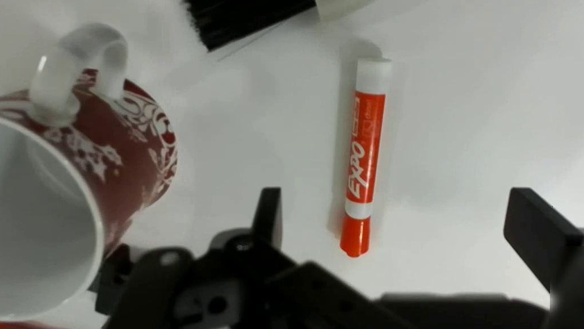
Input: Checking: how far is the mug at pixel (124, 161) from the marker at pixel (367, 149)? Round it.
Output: 5 in
